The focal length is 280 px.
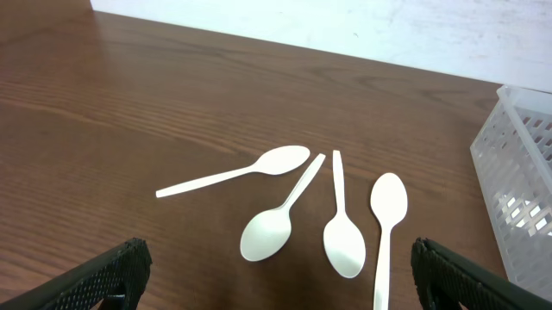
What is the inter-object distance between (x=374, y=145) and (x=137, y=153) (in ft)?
0.959

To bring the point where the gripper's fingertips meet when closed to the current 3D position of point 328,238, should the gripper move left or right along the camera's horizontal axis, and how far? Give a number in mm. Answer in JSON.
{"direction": "right", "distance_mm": 46}

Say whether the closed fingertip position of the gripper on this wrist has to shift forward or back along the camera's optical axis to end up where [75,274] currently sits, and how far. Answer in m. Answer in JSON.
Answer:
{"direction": "back", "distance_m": 0.029}

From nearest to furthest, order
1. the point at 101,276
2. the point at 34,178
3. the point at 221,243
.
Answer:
the point at 101,276 → the point at 221,243 → the point at 34,178

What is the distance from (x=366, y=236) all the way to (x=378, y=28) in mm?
428

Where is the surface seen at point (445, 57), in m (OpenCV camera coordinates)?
(0.327, -0.192, 0.541)

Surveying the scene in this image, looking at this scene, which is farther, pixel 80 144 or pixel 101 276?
pixel 80 144

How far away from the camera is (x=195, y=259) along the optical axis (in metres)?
0.235

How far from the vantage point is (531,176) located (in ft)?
0.784

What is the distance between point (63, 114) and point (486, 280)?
0.443 meters

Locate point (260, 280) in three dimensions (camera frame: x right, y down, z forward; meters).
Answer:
(-0.015, 0.102, 0.228)

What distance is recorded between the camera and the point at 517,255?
244mm

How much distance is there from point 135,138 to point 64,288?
0.306 meters

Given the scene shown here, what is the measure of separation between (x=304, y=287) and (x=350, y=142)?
0.665 ft

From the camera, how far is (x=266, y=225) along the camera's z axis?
0.255 metres

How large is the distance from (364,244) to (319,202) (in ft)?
0.205

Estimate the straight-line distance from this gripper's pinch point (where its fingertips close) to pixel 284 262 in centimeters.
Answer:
15.8

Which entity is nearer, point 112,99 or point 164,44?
point 112,99

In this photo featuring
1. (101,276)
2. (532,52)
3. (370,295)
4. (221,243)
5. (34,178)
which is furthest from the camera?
(532,52)

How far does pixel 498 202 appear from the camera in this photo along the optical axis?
288mm

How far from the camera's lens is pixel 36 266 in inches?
8.61

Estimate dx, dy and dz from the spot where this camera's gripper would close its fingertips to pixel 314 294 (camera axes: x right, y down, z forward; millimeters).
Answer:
(30, 78, 129)

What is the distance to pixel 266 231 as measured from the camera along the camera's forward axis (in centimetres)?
25.0

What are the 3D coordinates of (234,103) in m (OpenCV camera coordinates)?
(-0.063, -0.075, 0.407)

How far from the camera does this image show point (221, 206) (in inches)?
10.91

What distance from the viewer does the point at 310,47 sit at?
580 mm

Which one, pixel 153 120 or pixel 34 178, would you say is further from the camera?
pixel 153 120
